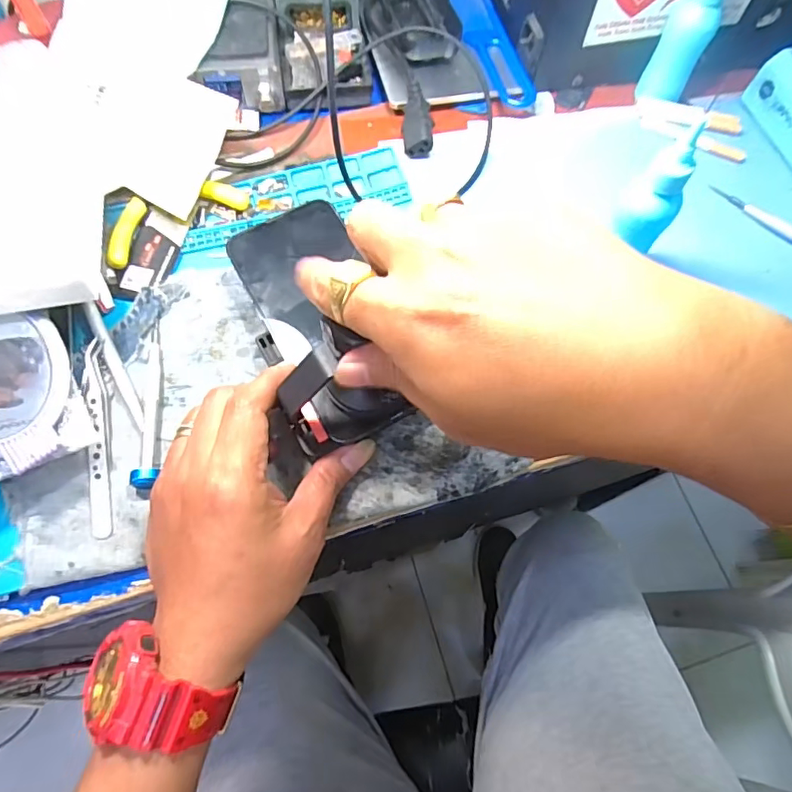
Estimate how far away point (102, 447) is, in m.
0.302
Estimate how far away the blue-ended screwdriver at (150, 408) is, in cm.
32.0
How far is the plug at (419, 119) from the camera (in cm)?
41.0
